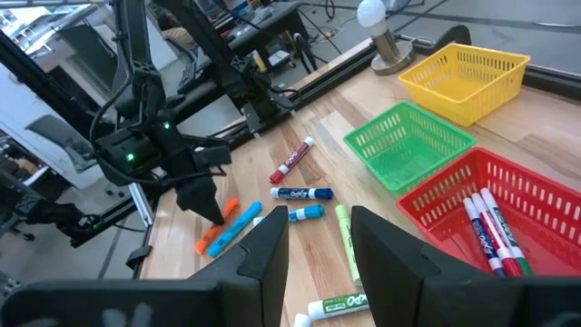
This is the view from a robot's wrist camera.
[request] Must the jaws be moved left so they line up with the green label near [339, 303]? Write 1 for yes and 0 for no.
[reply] 0
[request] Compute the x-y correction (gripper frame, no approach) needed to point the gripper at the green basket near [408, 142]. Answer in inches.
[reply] right by 6.8 and down by 2.9
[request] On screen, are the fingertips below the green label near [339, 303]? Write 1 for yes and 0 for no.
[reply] 0
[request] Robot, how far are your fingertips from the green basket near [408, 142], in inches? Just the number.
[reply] 15.7
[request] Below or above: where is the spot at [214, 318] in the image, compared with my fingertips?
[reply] below
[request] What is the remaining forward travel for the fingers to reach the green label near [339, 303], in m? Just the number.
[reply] 0.145
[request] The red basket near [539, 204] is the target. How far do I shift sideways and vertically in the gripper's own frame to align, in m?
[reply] right by 0.224 and down by 0.076
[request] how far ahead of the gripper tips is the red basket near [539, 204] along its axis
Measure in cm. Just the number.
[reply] 14.9
